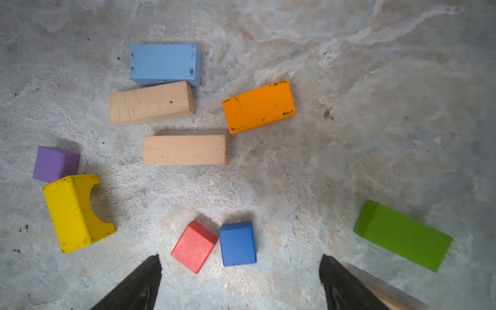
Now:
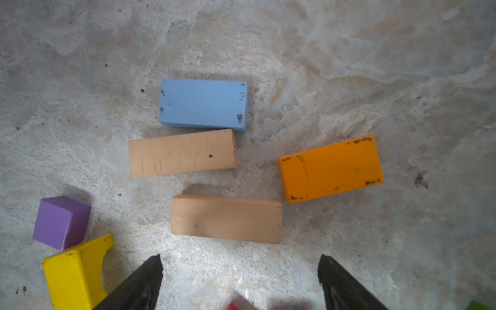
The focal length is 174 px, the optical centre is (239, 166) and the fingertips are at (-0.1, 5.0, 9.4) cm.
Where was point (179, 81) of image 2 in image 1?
[145, 46]
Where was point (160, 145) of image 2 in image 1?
[132, 96]
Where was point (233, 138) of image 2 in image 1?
[188, 88]
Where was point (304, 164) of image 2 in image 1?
[240, 104]
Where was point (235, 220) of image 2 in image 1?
[192, 149]
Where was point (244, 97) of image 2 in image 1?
[194, 55]
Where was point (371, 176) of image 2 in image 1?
[286, 109]
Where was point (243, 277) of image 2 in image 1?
[202, 199]
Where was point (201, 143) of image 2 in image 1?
[163, 92]
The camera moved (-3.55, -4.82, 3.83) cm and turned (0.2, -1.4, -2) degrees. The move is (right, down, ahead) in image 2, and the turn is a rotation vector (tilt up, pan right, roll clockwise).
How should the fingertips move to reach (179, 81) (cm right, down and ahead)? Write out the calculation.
In image 1: (145, 46)
Lens distortion: small, but non-square pixels can throw off triangulation
Depth ≈ 11.9 cm
Right of the camera ≈ -4.1 cm
Down from the camera ≈ -5.5 cm
From the fingertips = (right, down, depth) - fingertips = (-4.1, -5.5, 11.9) - (-0.1, 5.0, 9.4) = (-4.0, -10.5, 2.5) cm
Between the fingers? no
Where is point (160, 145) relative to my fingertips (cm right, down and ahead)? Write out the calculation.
In image 1: (132, 96)
Lens distortion: small, but non-square pixels can throw off triangulation
Depth ≈ 12.1 cm
Right of the camera = (x - centre x) · depth / focal length = (160 - 239) · 12.1 / 174 = -5.5 cm
Down from the camera = (y - centre y) · depth / focal length = (145 - 166) · 12.1 / 174 = -1.5 cm
From the fingertips = (right, down, depth) - fingertips = (-5.5, -1.5, 12.1) - (-0.1, 5.0, 9.4) = (-5.4, -6.5, 2.7) cm
Between the fingers? no
